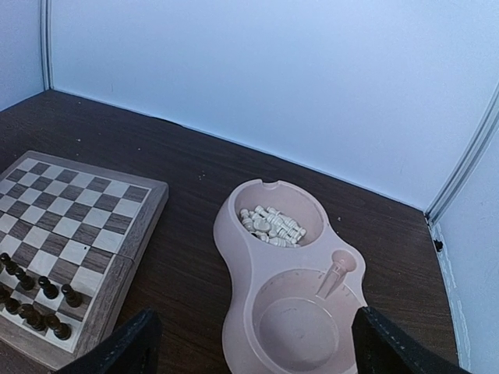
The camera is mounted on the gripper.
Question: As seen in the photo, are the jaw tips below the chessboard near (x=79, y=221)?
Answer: yes

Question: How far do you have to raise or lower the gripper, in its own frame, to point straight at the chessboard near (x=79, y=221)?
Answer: 6.6cm down

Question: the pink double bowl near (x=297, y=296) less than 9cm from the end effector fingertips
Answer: no

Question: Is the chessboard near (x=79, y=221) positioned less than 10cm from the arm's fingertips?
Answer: no

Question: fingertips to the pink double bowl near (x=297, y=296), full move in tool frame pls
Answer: 4.8cm to the right / 14.4cm down / 14.6cm forward

